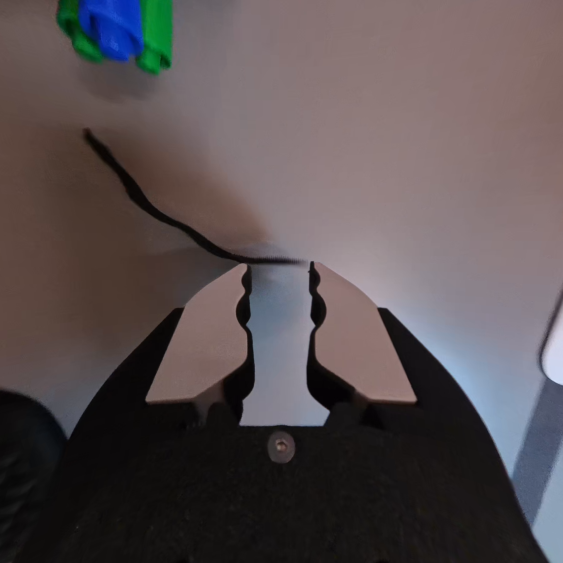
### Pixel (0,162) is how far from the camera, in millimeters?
142 mm

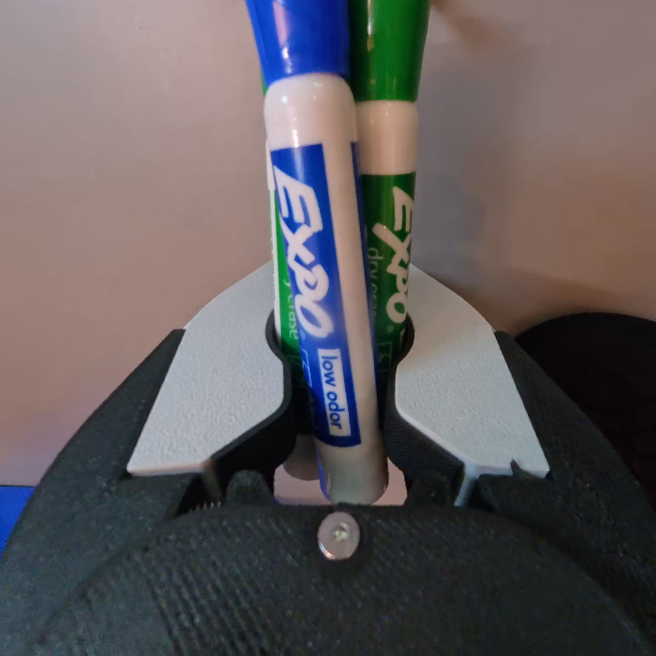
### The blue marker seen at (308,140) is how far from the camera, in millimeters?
58 mm

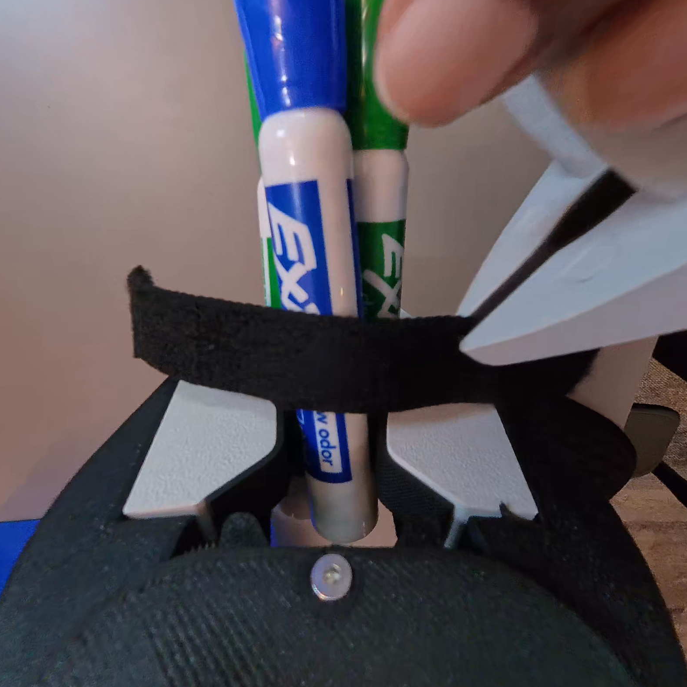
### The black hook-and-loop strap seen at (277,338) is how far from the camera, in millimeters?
66 mm

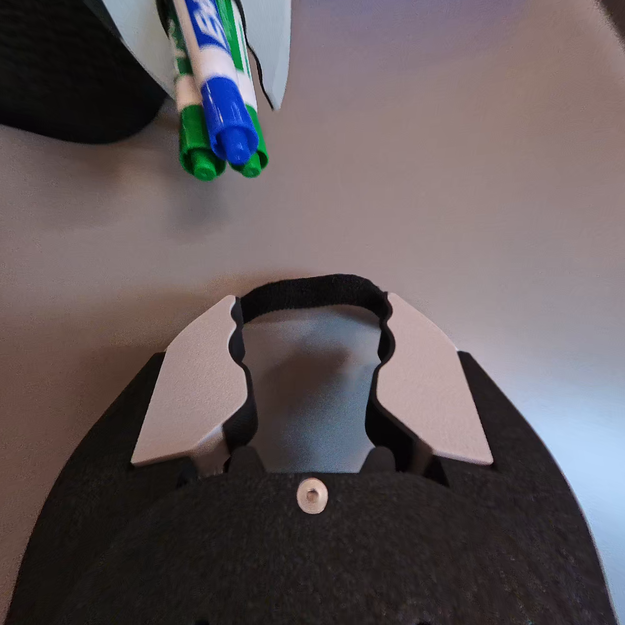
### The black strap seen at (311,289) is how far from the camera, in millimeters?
160 mm

